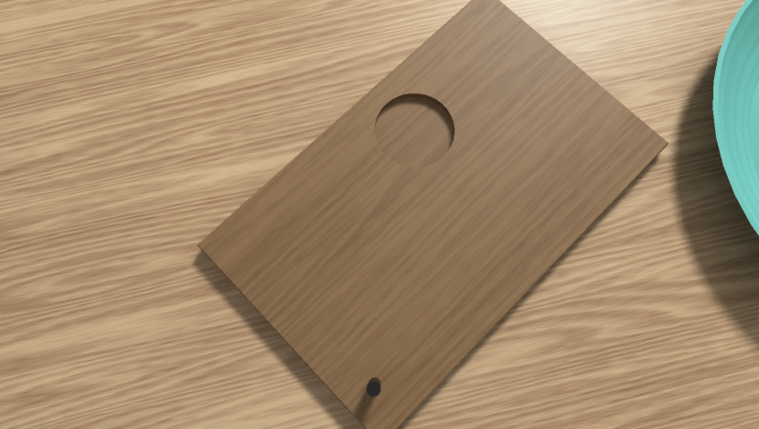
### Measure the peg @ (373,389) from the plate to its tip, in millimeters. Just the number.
39

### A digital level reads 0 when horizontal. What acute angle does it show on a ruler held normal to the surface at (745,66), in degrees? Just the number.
56

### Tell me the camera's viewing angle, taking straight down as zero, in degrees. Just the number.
14

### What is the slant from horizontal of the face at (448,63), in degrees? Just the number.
0

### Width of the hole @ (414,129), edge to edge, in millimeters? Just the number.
39

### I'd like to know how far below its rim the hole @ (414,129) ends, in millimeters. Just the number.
4

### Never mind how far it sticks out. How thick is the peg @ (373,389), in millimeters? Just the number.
5

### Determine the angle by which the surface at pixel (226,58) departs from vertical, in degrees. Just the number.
90

